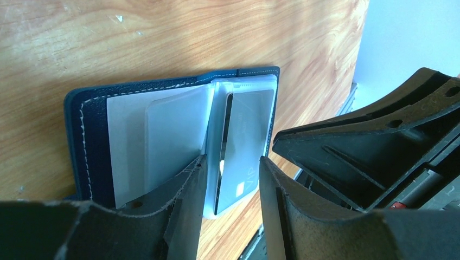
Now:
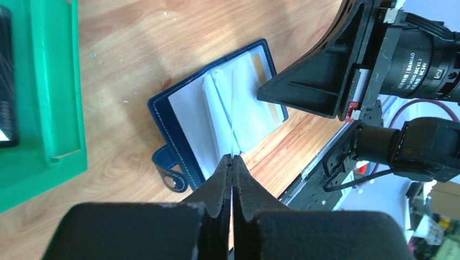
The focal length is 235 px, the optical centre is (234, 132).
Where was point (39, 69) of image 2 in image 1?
out of view
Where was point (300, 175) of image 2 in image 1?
[257, 231]
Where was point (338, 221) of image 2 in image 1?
on the gripper
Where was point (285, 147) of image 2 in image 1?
[251, 207]
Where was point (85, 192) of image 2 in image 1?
out of view
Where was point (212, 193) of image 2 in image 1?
on the gripper
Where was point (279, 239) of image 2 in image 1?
on the gripper
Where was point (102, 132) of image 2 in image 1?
out of view
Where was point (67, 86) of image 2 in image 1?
out of view
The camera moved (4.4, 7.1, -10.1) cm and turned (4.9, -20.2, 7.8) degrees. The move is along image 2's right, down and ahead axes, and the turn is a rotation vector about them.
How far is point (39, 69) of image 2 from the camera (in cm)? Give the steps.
Same point in image 1: out of view, so can't triangulate
Estimated depth ≈ 12.1 cm
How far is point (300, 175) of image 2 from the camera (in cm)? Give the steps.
Same point in image 1: (257, 231)
Lens distortion: small
Without the rotation = (257, 231) rotated by (-4.9, 20.2, -7.8) degrees = (368, 258)
Shift in y = 258 − 175 = 83 px
Pixels from centre = 258 − 132 = 126 px
Depth = (focal length × move down − pixels from centre × move ahead) ÷ shift = (235 × 7.1 − 126 × (-10.1)) ÷ 83 = (1668.5 − (-1272.6)) ÷ 83 = 2941.1 ÷ 83 = 35.4 cm
